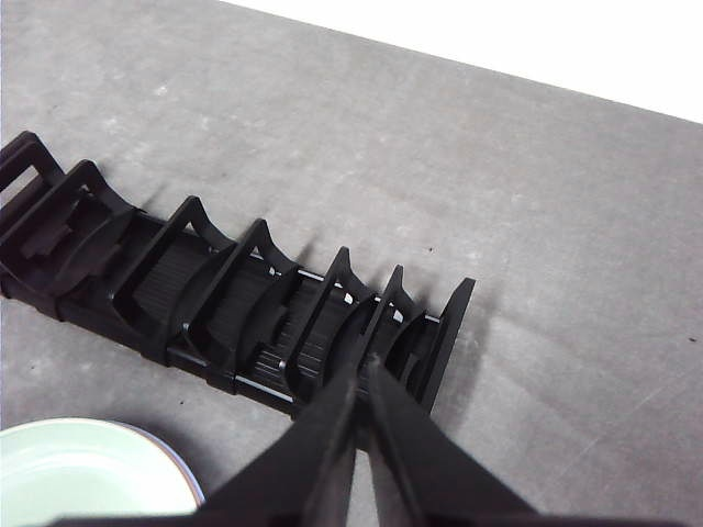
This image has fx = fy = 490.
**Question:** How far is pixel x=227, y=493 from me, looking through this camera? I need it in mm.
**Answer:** 71 mm

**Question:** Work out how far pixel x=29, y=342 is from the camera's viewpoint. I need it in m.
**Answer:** 0.400 m

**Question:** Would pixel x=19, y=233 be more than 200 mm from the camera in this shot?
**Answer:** Yes

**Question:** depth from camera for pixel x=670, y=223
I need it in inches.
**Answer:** 18.7 in

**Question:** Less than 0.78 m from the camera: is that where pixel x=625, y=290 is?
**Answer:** Yes

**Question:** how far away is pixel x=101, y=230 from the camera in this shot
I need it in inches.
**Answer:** 17.1 in

